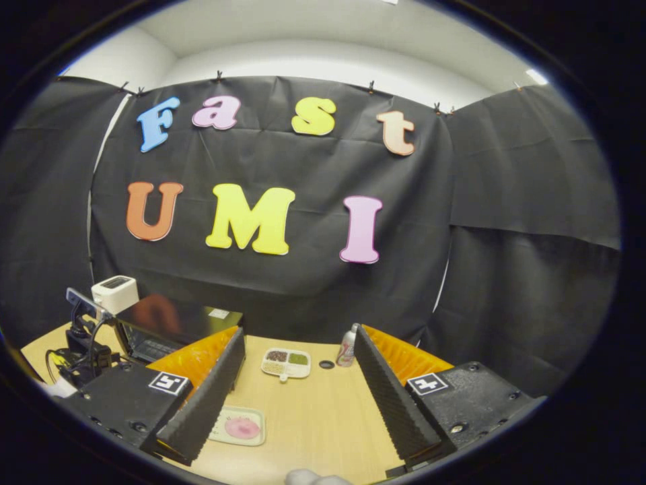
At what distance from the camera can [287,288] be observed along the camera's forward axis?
0.842 m

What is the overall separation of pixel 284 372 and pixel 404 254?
2.258 ft

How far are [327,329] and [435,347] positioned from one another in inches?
20.16

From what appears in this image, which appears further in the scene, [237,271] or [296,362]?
[237,271]

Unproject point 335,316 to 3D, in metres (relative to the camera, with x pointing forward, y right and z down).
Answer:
(0.865, 0.059, 0.354)

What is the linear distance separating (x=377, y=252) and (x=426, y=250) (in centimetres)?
22.8

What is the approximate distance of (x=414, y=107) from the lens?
854 mm

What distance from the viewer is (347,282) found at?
85.8 cm

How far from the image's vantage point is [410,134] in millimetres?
852

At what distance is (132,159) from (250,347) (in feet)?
3.784

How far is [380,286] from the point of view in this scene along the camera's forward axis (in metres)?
0.869

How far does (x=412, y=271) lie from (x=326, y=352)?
0.517 meters

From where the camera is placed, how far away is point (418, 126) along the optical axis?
2.801 ft

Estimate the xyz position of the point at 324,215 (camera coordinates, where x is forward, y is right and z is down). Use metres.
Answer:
(0.841, 0.008, -0.122)

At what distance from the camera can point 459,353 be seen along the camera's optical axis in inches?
23.46

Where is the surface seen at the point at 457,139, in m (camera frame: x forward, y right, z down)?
(0.806, 0.708, -0.592)

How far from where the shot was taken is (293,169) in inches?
32.37

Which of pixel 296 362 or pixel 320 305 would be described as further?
pixel 320 305

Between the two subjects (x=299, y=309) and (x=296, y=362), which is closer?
(x=296, y=362)

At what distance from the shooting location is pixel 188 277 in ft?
2.592

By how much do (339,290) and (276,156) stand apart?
2.224 feet
